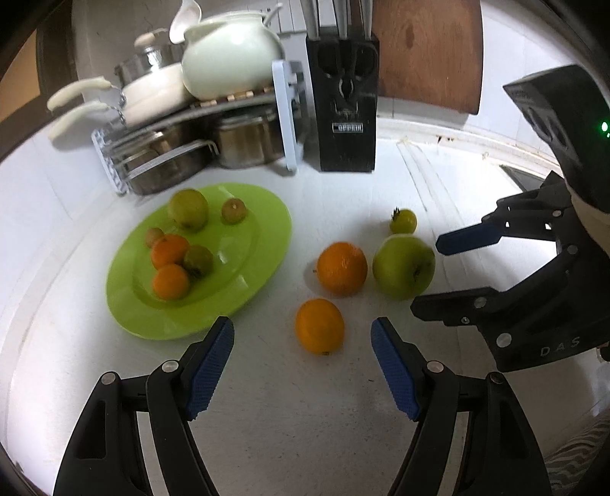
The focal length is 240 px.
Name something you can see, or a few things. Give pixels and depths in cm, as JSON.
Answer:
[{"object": "small green tomato", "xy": [403, 220], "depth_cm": 21.2}, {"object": "green plate", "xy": [263, 244], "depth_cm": 21.9}, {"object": "rack", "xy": [191, 115], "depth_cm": 26.2}, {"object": "white counter", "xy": [305, 439], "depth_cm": 11.5}, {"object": "small orange", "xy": [319, 325], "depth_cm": 14.2}]

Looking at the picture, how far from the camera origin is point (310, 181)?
1.052ft

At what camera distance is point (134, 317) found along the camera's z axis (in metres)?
0.168

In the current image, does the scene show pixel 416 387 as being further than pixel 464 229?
No

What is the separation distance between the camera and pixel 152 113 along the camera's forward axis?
276 mm

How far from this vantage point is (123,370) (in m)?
0.147

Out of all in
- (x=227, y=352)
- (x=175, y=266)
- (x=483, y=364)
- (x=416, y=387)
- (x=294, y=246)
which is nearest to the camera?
(x=416, y=387)

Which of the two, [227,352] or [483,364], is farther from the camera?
[483,364]

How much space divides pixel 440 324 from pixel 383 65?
0.437 metres

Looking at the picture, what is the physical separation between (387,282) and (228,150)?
1.080 ft

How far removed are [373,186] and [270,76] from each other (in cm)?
21.1

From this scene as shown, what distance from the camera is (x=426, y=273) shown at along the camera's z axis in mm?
153

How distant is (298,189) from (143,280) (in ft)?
0.733

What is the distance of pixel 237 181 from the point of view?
34.7cm

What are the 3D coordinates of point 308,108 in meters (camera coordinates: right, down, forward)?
(0.012, -0.305, 0.409)

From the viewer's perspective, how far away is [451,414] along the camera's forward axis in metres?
0.048

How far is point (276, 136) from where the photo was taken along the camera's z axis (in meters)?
0.350

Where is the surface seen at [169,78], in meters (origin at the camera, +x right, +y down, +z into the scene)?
(-0.222, -0.300, 0.256)
